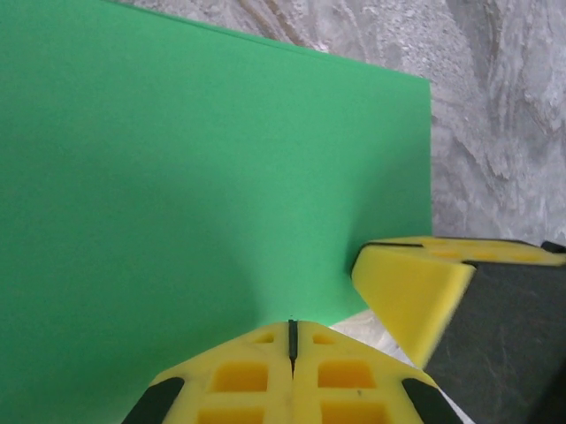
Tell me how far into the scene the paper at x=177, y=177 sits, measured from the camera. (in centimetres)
8.8 centimetres
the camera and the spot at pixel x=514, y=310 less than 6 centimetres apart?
no
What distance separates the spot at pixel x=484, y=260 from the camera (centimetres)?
10.3 centimetres
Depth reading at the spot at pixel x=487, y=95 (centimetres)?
19.9 centimetres
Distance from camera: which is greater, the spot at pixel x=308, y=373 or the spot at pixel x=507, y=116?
the spot at pixel x=507, y=116
